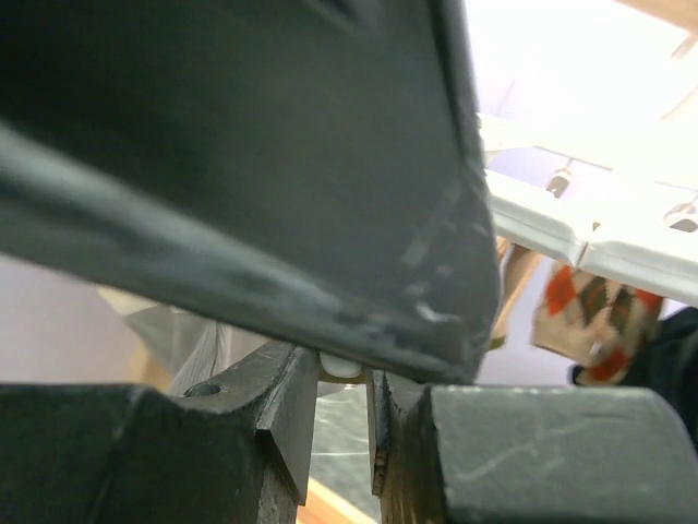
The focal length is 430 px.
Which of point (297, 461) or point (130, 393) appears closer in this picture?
point (130, 393)

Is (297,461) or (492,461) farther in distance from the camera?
(297,461)

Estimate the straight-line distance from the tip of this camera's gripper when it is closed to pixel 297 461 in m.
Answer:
0.09

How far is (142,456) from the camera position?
3.1 cm

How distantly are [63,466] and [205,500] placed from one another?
1.1 cm

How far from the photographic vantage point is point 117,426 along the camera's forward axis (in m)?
0.03

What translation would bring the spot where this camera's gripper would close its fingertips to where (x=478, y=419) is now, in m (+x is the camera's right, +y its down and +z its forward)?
(0.014, -0.006, -0.117)

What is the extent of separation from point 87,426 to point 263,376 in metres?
0.05

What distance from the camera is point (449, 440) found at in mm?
31

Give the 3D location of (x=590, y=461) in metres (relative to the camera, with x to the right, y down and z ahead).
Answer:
(0.017, 0.014, 0.030)

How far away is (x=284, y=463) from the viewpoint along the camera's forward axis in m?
0.06

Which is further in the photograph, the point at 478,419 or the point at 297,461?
the point at 297,461

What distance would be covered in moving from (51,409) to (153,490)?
11 millimetres

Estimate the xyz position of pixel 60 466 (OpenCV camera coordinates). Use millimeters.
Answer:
(-21, 15, 30)

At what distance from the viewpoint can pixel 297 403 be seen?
0.215ft

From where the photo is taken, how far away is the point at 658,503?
2.8 centimetres

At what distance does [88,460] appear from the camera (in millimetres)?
31

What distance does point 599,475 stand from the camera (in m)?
0.03

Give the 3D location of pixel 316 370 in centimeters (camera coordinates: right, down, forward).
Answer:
(-0.8, 2.2, 8.7)

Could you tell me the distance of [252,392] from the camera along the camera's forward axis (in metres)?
0.07

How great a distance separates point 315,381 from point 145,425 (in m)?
0.05
